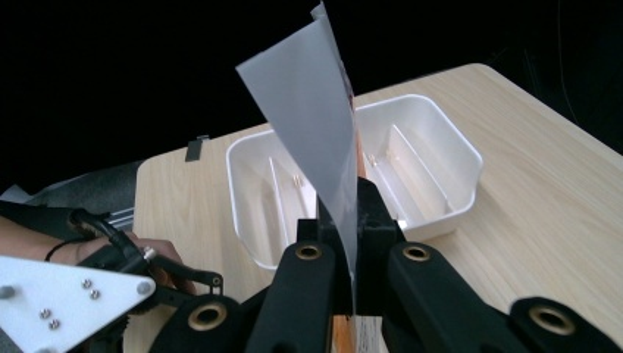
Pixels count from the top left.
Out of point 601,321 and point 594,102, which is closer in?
point 601,321
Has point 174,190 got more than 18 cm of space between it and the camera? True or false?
True.
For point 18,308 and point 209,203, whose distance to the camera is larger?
point 209,203
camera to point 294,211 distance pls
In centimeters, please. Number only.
39
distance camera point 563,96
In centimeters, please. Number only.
122
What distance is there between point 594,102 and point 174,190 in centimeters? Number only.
141
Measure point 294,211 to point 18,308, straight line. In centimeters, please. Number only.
26
